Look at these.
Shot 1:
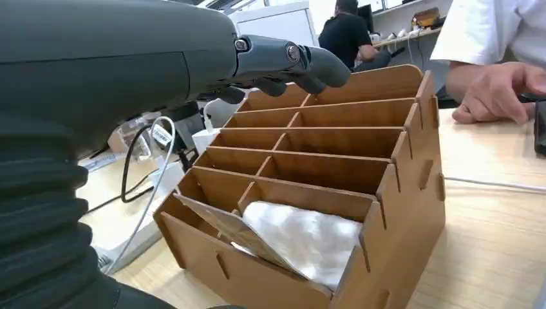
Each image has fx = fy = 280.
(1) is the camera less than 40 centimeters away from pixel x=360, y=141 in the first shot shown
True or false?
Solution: True.
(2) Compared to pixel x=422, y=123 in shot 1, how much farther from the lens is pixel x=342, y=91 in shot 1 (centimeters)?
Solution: It's 5.8 centimeters farther away.
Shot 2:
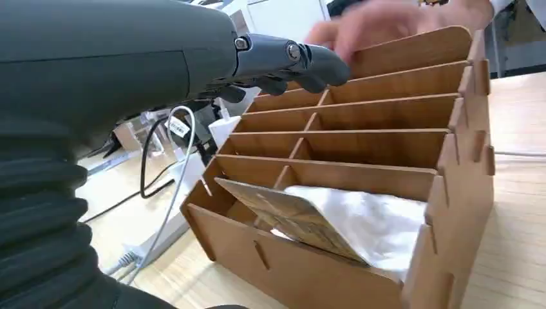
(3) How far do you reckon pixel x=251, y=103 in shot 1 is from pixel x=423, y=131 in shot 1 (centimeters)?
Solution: roughly 18.8 centimeters
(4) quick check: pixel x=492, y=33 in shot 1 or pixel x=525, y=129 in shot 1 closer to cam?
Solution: The closer one is pixel x=525, y=129 in shot 1.
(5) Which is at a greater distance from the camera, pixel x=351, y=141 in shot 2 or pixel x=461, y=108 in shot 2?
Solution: Looks like pixel x=351, y=141 in shot 2.
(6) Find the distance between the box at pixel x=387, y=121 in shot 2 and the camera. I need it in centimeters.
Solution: Its depth is about 19.3 centimeters.
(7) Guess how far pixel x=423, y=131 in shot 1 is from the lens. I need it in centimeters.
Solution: I'd estimate 19.0 centimeters.
